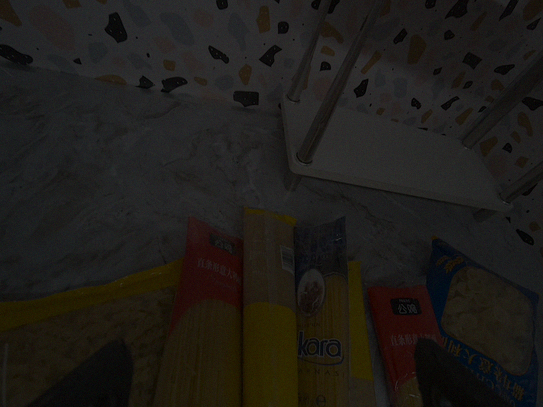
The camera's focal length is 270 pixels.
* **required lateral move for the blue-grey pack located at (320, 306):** right
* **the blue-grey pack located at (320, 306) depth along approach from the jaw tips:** 16.5 centimetres
